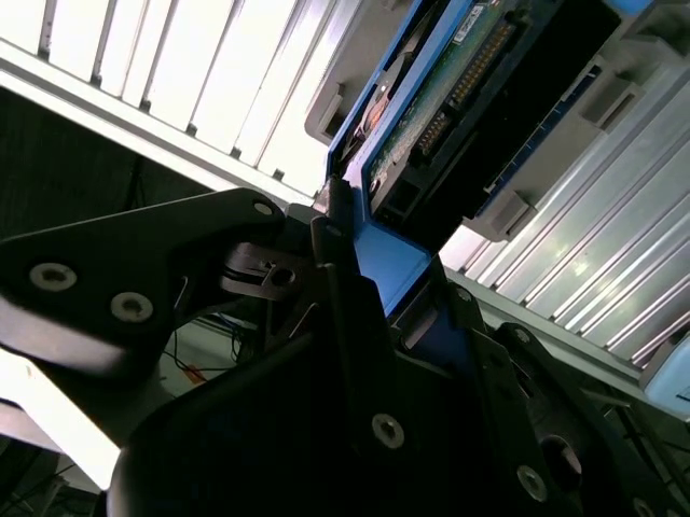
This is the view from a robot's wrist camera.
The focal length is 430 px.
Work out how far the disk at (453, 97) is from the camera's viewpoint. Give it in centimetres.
Approximately 11.6 centimetres
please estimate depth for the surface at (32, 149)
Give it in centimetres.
Approximately 122.2 centimetres
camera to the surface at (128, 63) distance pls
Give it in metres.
Approximately 0.326 metres
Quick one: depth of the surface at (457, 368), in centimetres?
Approximately 9.7 centimetres
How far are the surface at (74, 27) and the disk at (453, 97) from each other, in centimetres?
Approximately 32.9 centimetres
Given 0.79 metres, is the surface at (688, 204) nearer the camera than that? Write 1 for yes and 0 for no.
1
